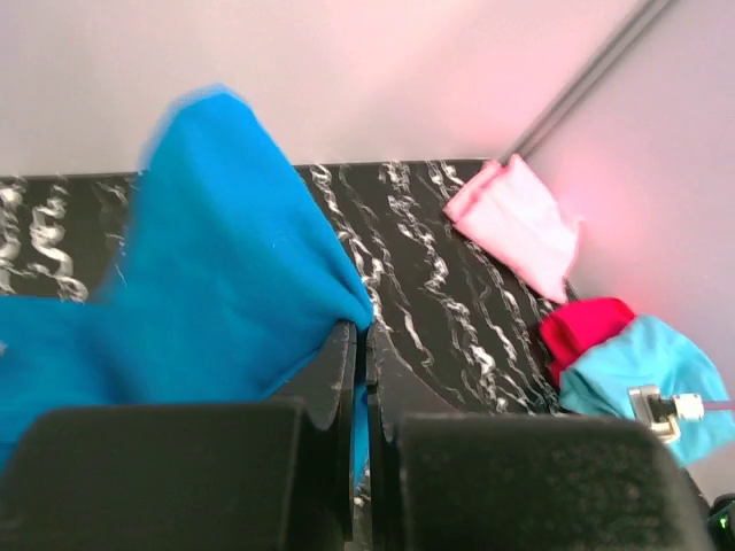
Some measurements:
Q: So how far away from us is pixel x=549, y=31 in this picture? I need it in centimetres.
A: 61.1cm.
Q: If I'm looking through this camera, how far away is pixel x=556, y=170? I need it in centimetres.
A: 81.7cm.
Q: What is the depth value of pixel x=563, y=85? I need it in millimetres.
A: 742mm.
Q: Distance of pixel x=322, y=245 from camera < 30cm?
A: Yes.
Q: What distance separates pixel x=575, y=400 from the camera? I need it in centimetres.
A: 59.5cm.
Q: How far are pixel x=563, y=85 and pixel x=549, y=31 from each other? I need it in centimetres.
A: 15.2cm.
